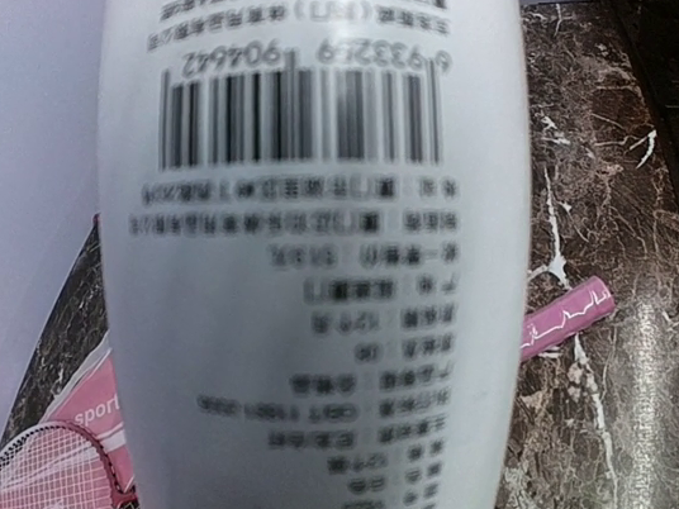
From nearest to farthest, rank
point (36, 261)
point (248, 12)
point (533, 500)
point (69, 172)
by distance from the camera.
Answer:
1. point (248, 12)
2. point (533, 500)
3. point (36, 261)
4. point (69, 172)

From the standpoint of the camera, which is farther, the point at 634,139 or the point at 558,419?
the point at 634,139

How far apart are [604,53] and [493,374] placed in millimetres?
513

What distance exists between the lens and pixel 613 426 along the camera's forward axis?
0.754 ft

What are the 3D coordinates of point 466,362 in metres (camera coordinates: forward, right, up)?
(0.050, 0.015, -0.013)

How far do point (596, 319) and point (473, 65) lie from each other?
27.3 centimetres

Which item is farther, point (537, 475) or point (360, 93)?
point (537, 475)

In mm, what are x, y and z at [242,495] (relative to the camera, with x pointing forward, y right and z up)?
(47, -12, -30)

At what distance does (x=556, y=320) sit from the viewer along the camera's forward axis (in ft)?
0.865

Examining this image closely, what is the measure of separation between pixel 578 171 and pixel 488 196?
354 mm

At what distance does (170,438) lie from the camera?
5.0cm

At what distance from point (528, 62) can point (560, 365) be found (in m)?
0.346

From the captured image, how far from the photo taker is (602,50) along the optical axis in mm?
405

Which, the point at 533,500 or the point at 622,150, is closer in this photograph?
the point at 533,500

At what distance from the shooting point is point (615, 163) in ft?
1.078

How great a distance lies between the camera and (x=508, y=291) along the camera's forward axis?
5.3 centimetres

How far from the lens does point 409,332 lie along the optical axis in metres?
0.046

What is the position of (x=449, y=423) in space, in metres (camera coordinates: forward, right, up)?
(0.049, 0.014, -0.021)

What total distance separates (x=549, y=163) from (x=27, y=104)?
2.149 ft

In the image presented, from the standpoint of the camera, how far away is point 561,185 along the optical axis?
13.32 inches

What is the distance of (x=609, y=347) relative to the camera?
257 millimetres

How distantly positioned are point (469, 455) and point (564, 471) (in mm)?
243

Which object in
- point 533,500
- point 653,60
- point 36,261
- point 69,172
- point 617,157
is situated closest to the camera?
point 533,500
